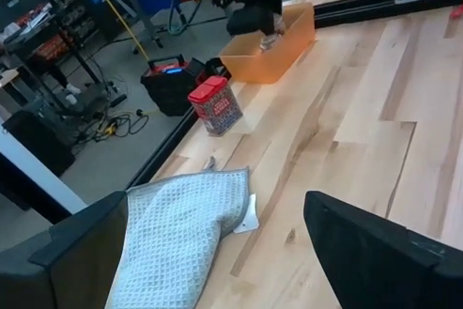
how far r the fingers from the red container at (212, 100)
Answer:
41.8 cm
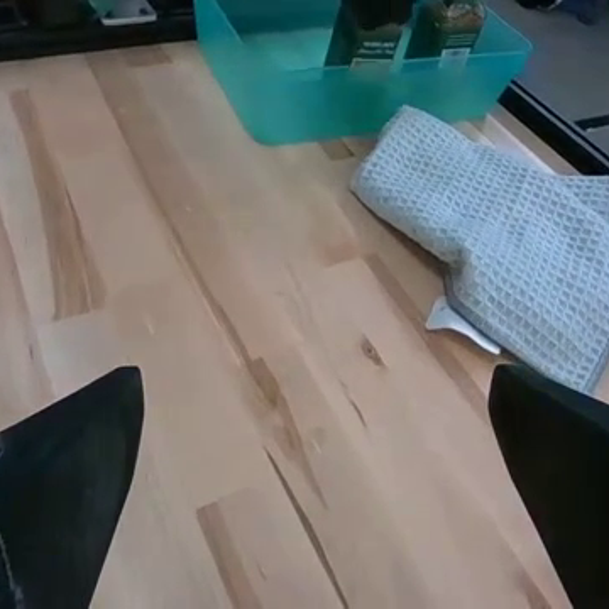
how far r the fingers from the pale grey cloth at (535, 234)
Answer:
31.7 cm
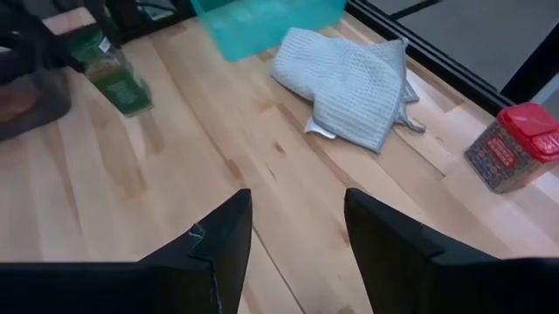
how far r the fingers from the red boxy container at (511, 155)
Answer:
30.5 cm
